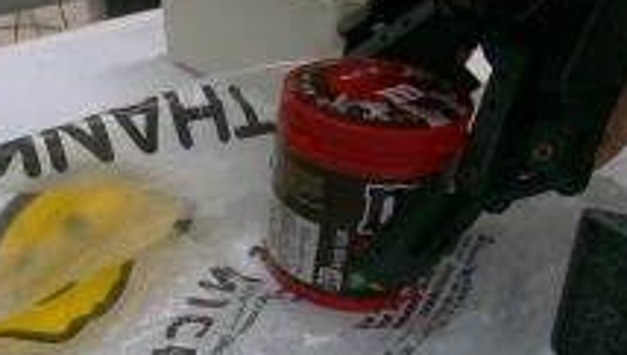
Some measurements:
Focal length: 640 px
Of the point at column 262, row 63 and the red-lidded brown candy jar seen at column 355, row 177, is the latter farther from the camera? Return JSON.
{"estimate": false}
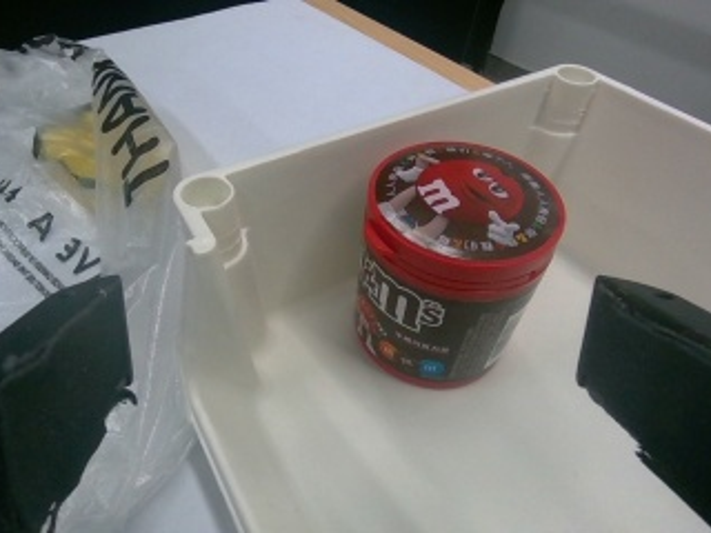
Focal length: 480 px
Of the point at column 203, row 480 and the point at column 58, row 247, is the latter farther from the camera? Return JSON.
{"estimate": true}
